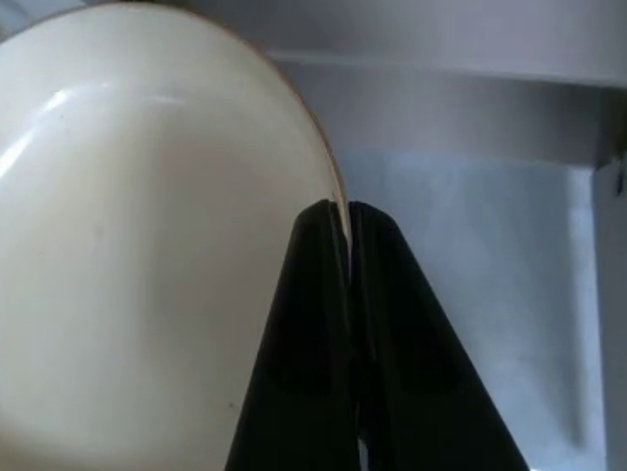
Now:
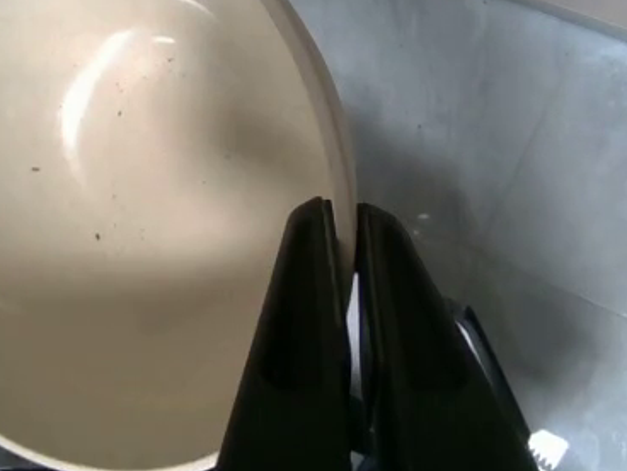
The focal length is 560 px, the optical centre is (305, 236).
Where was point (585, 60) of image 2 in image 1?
[395, 164]
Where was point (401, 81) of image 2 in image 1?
hidden
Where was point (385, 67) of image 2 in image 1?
hidden
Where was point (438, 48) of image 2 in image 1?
hidden
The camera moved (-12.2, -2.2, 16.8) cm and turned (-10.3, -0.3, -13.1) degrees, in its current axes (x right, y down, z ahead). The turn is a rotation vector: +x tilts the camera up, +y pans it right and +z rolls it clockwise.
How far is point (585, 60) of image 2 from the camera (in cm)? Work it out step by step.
Match in image 1: (395, 164)
Lens distortion: small
Without the rotation = (395, 164) rotated by (10.3, 0.3, 13.1) degrees = (428, 83)
Shift in x = 428 - 585 = -157 px
Pixels from centre = 428 - 305 = 123 px
Depth = (focal length · move right - pixels from centre · move ahead) / shift = (560 · (-12.2) - 123 · 16.8) / (-157) = (-6832 - 2066.4) / (-157) = -8898.4 / (-157) = 56.7 cm
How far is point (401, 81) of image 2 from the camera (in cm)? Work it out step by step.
Match in image 1: hidden, so can't triangulate
Estimated depth ≈ 65.0 cm
